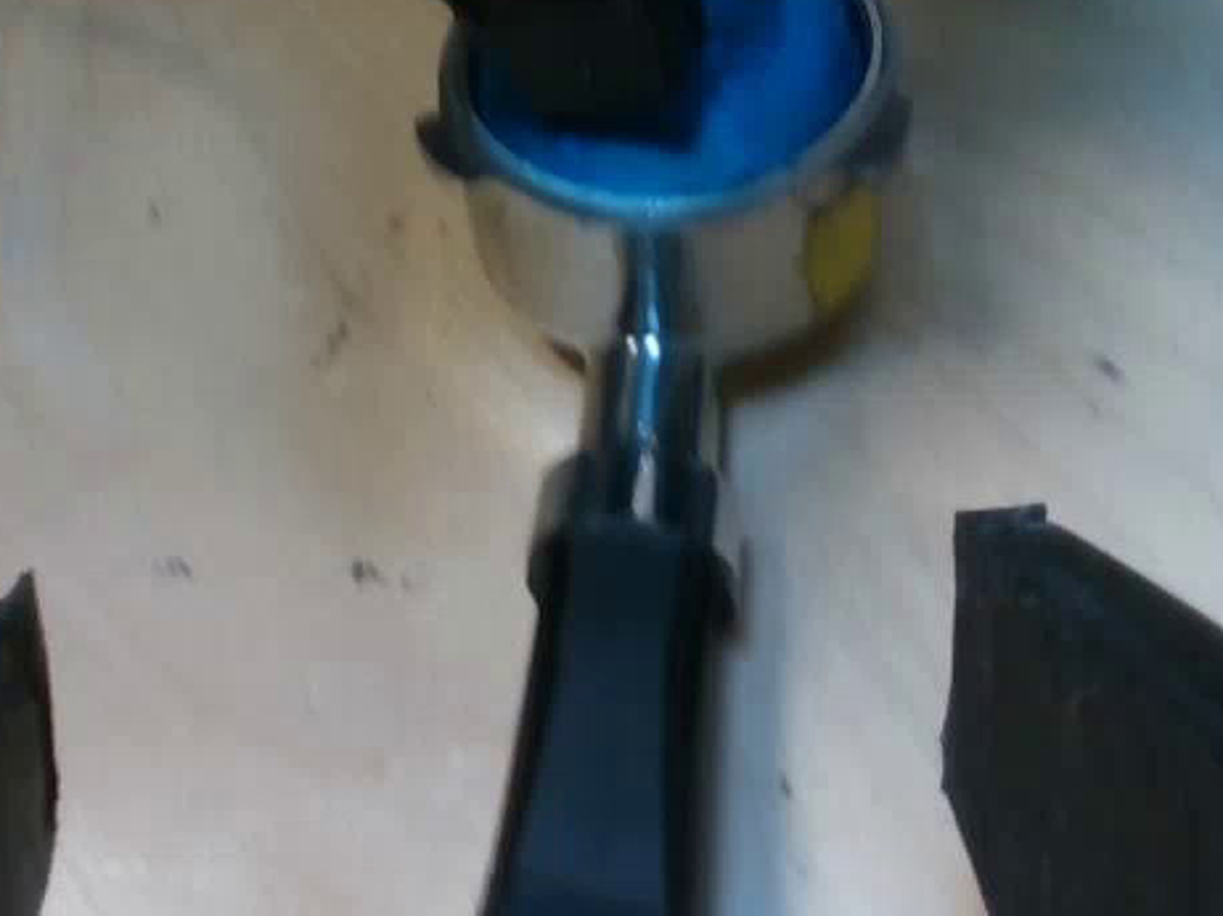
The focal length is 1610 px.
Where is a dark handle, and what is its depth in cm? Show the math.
Pixel: (602, 816)
Opposite edges: (526, 712), (699, 737)
Span in the image = √((699 - 526)² + (737 - 712)²) = 175 px
Actual span ≈ 1.9 cm
Distance = focal length × actual span / span in the image = 1610 × 1.9 / 175 = 17.5 cm
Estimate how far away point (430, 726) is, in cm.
20.7
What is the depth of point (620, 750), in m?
0.176
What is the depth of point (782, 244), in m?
0.203
